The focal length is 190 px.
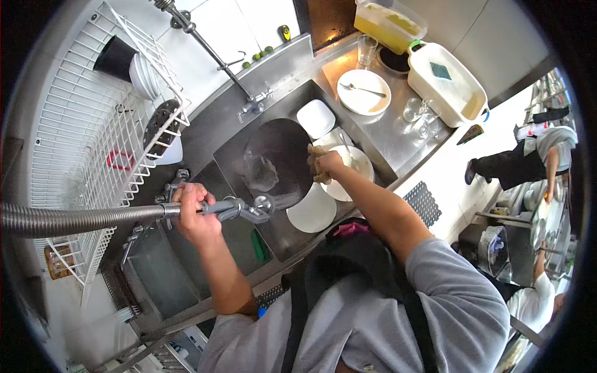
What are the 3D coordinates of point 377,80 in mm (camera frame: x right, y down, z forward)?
(375, -485, 670)

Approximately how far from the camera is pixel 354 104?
0.68 metres

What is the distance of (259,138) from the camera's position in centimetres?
89.7

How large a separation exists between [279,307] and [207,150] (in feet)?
2.32

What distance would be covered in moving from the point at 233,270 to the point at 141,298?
111.6cm

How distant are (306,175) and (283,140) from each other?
176 millimetres

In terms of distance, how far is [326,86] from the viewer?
0.73m

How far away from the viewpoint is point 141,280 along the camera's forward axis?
85.2cm

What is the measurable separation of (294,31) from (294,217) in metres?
0.79

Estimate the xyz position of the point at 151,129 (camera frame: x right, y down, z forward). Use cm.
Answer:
(-26.9, -12.0, 28.1)

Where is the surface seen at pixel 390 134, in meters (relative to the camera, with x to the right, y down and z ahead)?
(0.397, -0.230, 0.672)

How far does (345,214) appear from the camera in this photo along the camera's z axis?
828 millimetres

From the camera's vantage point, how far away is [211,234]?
1.010ft

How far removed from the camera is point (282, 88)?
0.76 m

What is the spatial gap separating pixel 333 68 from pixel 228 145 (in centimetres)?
58.9

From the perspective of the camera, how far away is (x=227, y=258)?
1.138ft

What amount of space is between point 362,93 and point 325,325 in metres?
0.81

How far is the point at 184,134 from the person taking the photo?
0.70 meters
